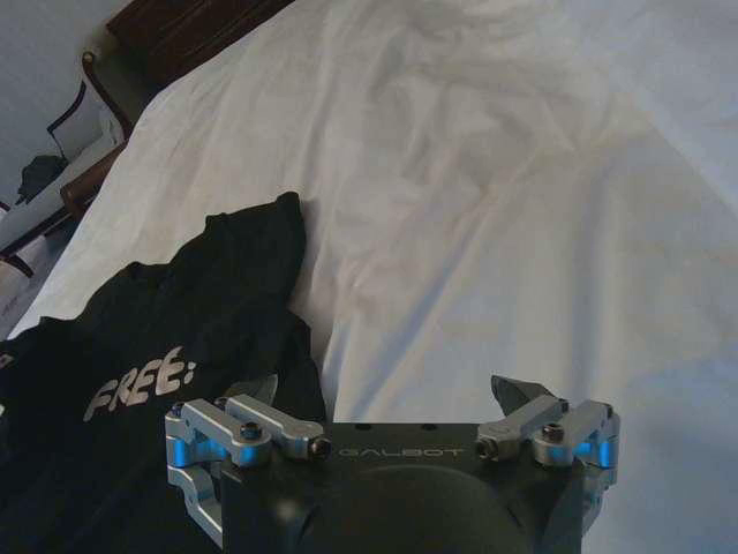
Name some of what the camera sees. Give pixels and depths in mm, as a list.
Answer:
- shirt (173, 336): 520 mm

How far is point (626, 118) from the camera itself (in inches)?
13.78

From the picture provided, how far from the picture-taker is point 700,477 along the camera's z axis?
0.664 ft

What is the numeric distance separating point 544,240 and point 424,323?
0.103 meters

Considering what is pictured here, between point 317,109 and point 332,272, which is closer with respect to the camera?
point 332,272

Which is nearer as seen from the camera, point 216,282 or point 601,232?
point 601,232

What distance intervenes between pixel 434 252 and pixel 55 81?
3.948 metres

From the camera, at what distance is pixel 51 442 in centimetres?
48.2

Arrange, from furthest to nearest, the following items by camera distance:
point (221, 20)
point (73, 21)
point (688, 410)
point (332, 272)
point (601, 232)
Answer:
point (73, 21), point (221, 20), point (332, 272), point (601, 232), point (688, 410)

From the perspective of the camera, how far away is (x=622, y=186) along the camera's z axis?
30.9cm

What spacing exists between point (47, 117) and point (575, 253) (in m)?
4.214

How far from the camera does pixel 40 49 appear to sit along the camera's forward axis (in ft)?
10.184

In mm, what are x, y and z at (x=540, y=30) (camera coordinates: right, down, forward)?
(195, -277, 496)

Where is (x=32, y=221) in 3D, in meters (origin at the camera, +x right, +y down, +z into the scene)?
(-2.391, -0.431, 3.231)

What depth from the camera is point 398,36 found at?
0.657 m

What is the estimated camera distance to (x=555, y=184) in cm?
34.3

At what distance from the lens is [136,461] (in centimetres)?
40.5

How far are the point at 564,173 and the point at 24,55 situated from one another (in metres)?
4.041
